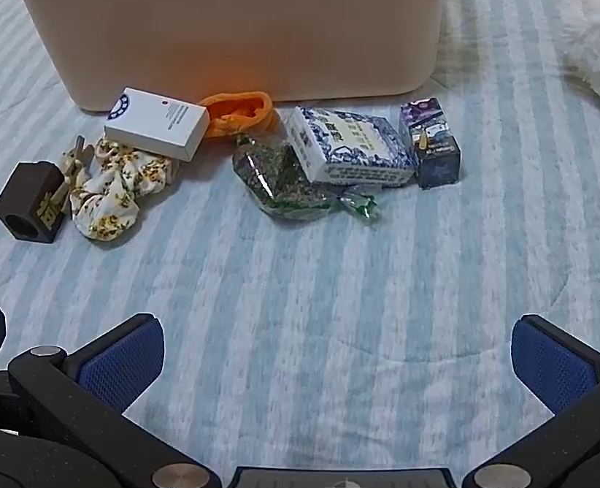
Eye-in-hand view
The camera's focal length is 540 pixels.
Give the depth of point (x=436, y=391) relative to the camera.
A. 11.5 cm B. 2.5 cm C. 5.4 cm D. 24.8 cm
D
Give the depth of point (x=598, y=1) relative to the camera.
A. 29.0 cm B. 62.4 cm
A
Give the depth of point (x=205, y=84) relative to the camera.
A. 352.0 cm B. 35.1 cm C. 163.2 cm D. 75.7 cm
B
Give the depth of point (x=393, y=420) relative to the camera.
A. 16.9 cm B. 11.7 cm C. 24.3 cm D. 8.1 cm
C
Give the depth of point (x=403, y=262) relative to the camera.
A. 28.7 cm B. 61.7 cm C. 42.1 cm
A
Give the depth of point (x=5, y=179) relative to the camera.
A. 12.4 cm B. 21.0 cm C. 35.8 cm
C
